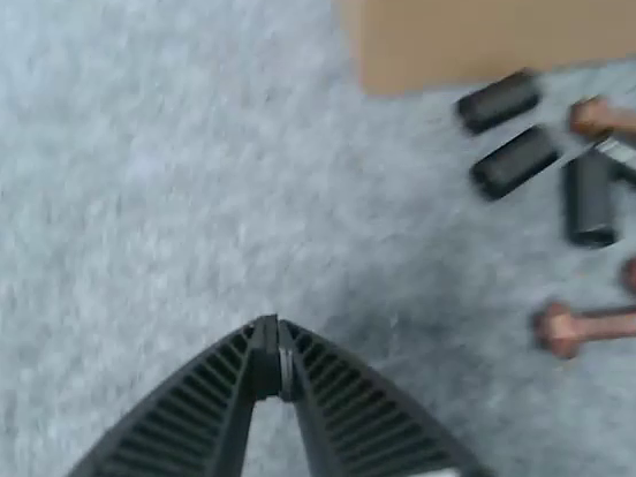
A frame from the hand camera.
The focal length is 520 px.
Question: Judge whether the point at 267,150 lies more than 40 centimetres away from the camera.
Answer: no

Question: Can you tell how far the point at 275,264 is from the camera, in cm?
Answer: 21.1 centimetres

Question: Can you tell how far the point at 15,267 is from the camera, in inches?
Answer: 8.5 inches

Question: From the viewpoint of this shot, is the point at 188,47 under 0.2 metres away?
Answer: no

